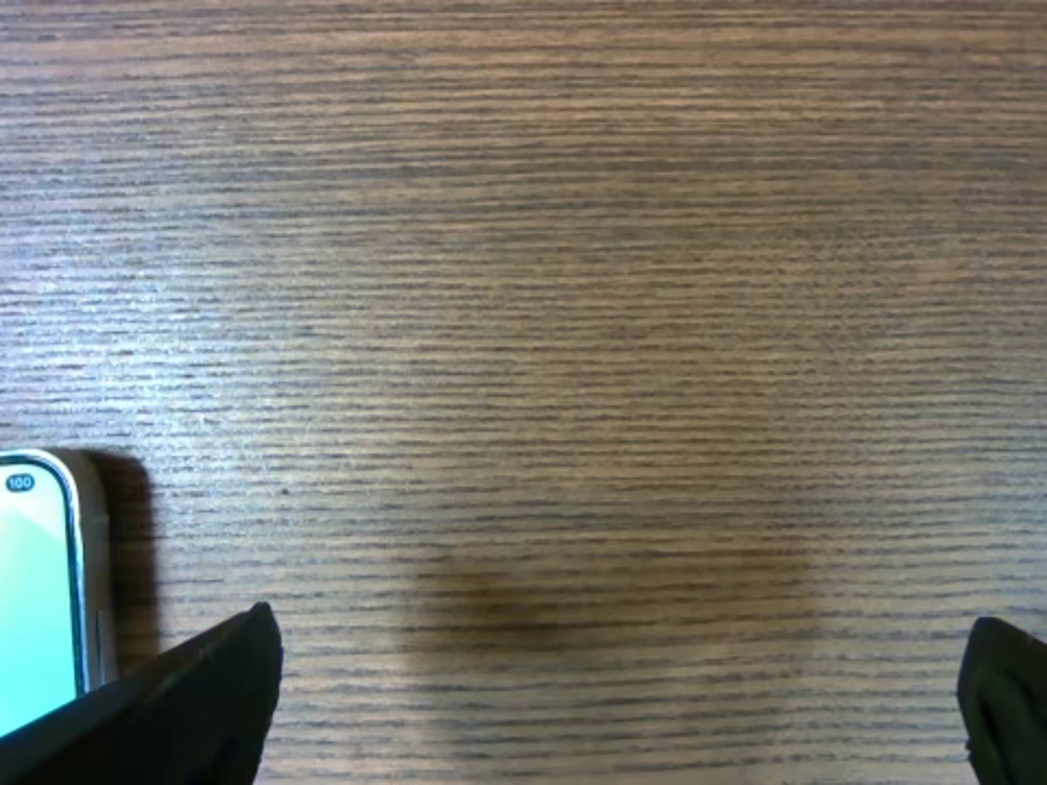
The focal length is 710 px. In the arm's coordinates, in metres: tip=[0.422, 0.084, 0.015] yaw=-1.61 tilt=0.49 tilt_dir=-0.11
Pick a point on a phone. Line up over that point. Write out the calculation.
Phone: pixel (20, 520)
Going straight down, the gripper lands at: (616, 605)
Offset right in the picture ≈ -0.095 m
Offset up in the picture ≈ 0.015 m
Picture right, in the arm's axes = (cos(yaw), sin(yaw)) = (cos(-1.61), sin(-1.61)) = (-0.039, -0.999)
Picture up, in the arm's axes = (-sin(yaw), cos(yaw)) = (0.999, -0.039)
Move = offset right * picture right + offset up * picture up = -0.095 * (-0.039, -0.999) + 0.015 * (0.999, -0.039) = (0.019, 0.094) m
New position = tip + move = (0.422, 0.084) + (0.019, 0.094) = (0.441, 0.178) m
Distance to move = sqrt(0.019^2 + 0.094^2) = 0.096 m
Lined up to begin with (within 0.02 m)? 0.096 >= 0.02, so no
